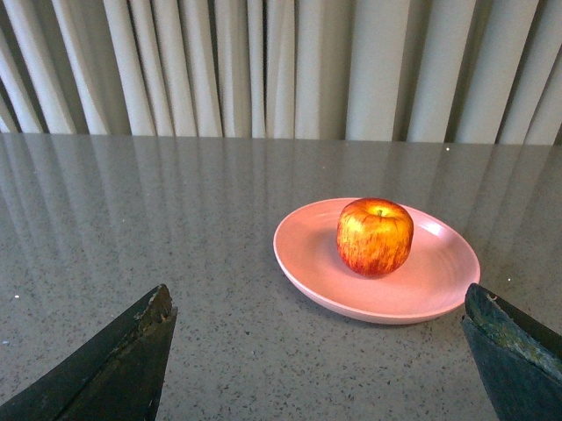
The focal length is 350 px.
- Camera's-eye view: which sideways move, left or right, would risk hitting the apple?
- right
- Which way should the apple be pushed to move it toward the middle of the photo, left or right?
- left
